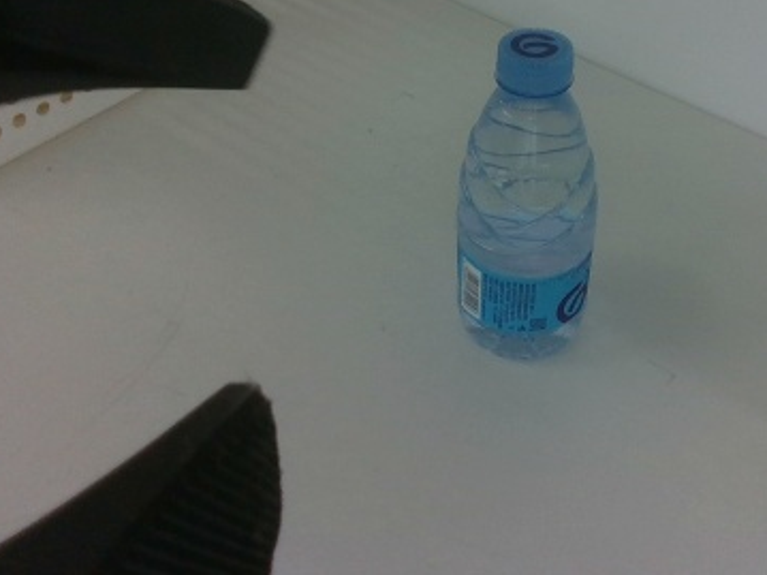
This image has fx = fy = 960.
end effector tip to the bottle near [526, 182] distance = 11.5 in
